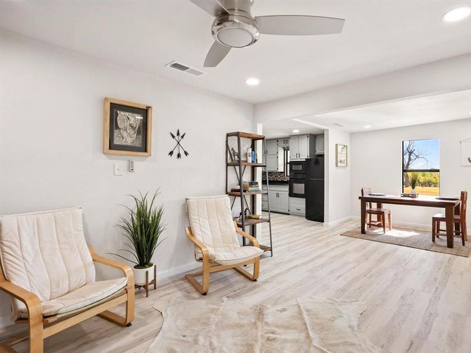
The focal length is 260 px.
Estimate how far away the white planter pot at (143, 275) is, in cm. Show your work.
Opposite edges: (133, 275), (154, 275)
Actual size ≈ 20.9 cm
Apparent size = 154 − 133 = 21 px
Distance = focal length × actual size ÷ apparent size = 260 × 20.9 ÷ 21 = 258.8 cm
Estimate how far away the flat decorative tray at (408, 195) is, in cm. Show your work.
Opposite edges: (400, 195), (417, 196)
Actual size ≈ 34.2 cm
Apparent size = √((417 − 400)² + (196 − 195)²) = 17 px
Distance = focal length × actual size ÷ apparent size = 260 × 34.2 ÷ 17 = 523.1 cm
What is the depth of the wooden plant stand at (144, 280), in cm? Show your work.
Opposite edges: (147, 266), (147, 297)
Actual size ≈ 30.7 cm
Apparent size = 297 − 266 = 31 px
Distance = focal length × actual size ÷ apparent size = 260 × 30.7 ÷ 31 = 257.5 cm
